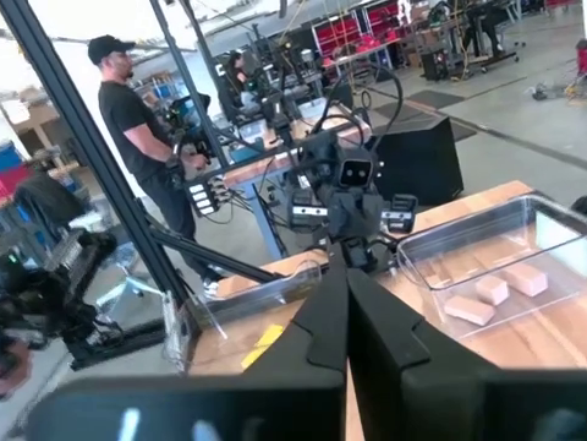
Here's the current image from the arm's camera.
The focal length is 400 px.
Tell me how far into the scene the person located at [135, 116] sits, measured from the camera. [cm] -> about 195.1 cm
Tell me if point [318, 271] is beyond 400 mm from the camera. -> yes
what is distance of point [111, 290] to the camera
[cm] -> about 304.4 cm
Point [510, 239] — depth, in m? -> about 0.687 m
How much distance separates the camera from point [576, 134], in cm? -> about 288.9 cm
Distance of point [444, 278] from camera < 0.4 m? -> no
